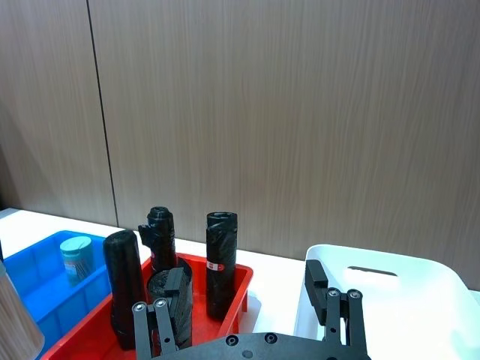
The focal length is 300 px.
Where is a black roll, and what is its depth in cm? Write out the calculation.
Location: (220, 223)
Opposite edges: (207, 265), (234, 265)
Apparent size = 234 − 207 = 27 px
Physical size ≈ 4.0 cm
Depth = focal length × physical size / apparent size = 300 × 4.0 / 27 = 44.4 cm
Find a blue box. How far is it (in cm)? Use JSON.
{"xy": [57, 305], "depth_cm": 38.3}
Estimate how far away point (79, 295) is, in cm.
42.1
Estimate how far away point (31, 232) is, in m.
0.720
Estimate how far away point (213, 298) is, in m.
0.440
